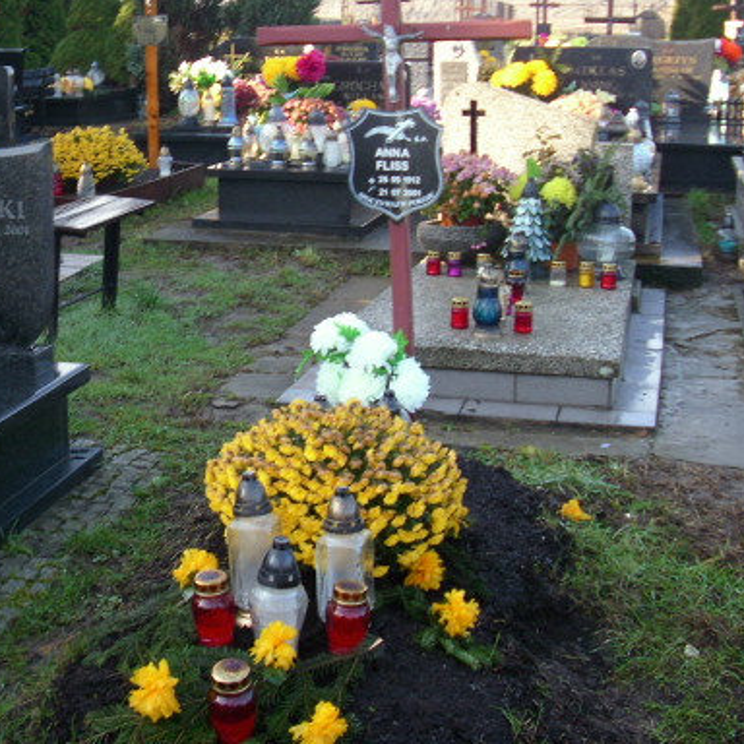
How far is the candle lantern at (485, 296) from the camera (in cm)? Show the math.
Opposite edges: (487, 254), (487, 329)
Physical span ≈ 29.1 cm
Apparent span = 329 − 254 = 75 px
Focal length ≈ 1320 px
Distance from the camera = focal length × physical span ÷ apparent span = 1320 × 29.1 ÷ 75 = 512.2 cm
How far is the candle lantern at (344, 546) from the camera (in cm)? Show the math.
Opposite edges: (346, 487), (323, 622)
Physical span ≈ 25.2 cm
Apparent span = √((346 − 323)² + (622 − 487)²) = 137 px
Distance from the camera = focal length × physical span ÷ apparent span = 1320 × 25.2 ÷ 137 = 242.8 cm
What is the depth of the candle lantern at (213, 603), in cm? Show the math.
Opposite edges: (209, 569), (218, 647)
Physical span ≈ 14.1 cm
Apparent span = √((218 − 209)² + (647 − 569)²) = 79 px
Distance from the camera = focal length × physical span ÷ apparent span = 1320 × 14.1 ÷ 79 = 235.6 cm
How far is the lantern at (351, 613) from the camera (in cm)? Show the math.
Opposite edges: (348, 580), (348, 653)
Physical span ≈ 12.6 cm
Apparent span = 653 − 580 = 73 px
Distance from the camera = focal length × physical span ÷ apparent span = 1320 × 12.6 ÷ 73 = 227.8 cm
